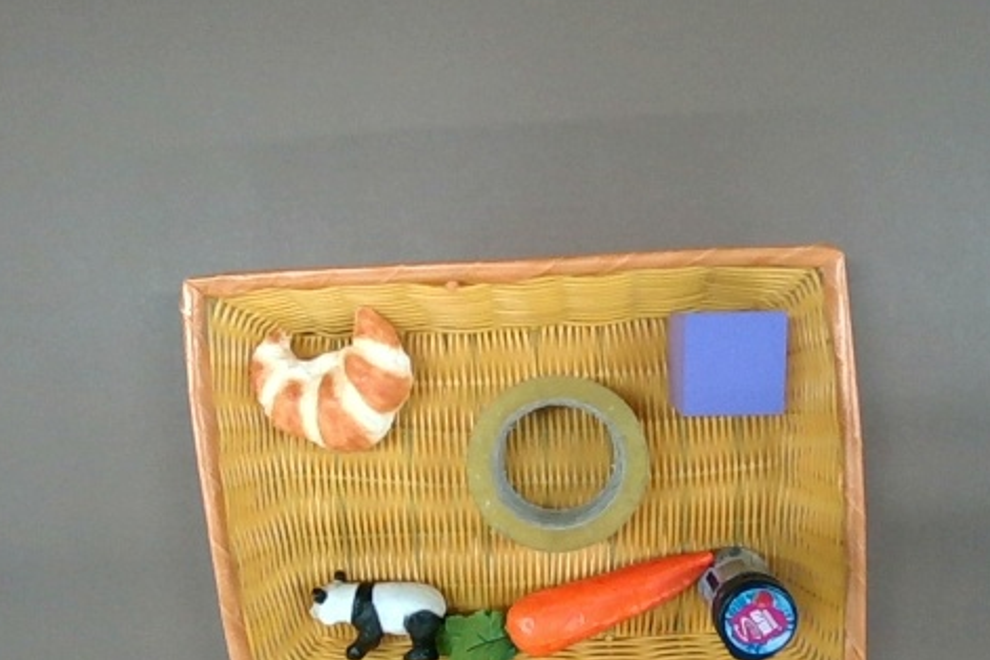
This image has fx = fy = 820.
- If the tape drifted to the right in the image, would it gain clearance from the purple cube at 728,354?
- No
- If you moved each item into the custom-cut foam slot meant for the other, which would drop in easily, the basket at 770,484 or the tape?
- The tape
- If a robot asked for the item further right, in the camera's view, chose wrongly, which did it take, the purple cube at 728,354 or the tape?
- The tape
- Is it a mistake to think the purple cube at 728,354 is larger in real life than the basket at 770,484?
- Yes
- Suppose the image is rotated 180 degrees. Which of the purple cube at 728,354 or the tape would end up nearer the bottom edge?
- The purple cube
